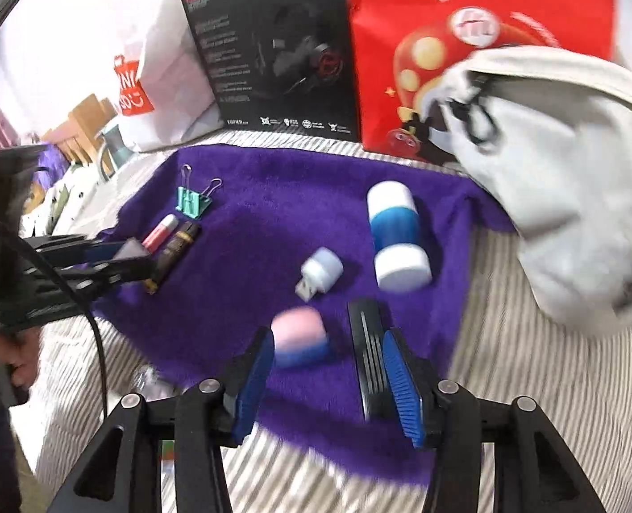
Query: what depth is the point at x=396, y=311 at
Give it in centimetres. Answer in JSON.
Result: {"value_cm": 17.6}
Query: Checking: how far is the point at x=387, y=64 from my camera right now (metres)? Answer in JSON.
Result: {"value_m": 0.186}
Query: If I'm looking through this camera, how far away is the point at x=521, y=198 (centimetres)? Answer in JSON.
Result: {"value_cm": 12.3}
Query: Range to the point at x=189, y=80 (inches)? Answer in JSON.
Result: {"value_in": 11.4}
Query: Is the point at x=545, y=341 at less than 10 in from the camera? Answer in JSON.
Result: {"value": true}
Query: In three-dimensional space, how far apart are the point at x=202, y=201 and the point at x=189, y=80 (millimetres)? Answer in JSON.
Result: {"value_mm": 195}
